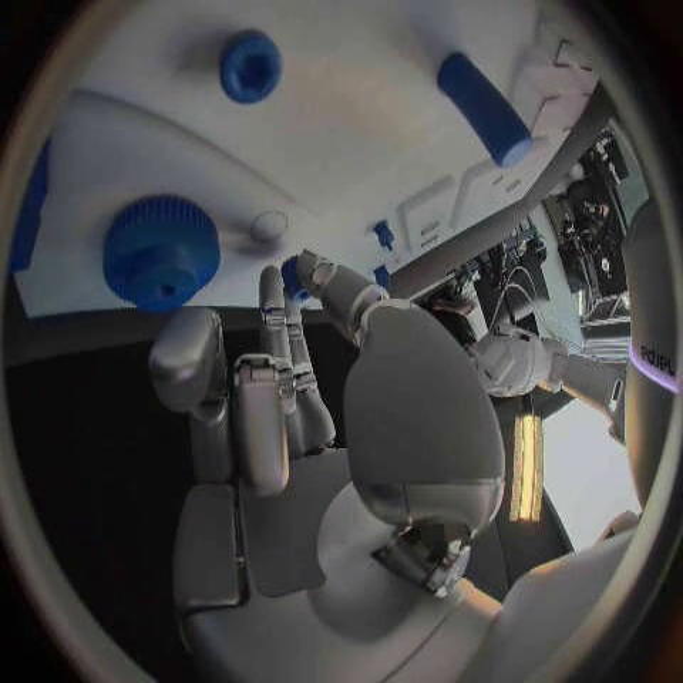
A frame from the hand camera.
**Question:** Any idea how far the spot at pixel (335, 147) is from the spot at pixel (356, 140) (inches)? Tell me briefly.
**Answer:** Best guess: 0.4 inches.

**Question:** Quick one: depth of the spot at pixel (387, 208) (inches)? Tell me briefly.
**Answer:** Maybe 5.4 inches.

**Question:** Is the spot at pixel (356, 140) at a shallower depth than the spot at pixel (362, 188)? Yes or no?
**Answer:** Yes

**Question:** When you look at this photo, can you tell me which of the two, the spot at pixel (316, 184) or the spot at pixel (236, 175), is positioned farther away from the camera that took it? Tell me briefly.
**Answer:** Farther: the spot at pixel (316, 184)

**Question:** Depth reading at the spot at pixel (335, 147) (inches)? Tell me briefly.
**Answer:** Maybe 2.7 inches.

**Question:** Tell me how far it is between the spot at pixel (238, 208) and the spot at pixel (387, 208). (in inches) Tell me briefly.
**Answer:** The distance is about 4.4 inches.

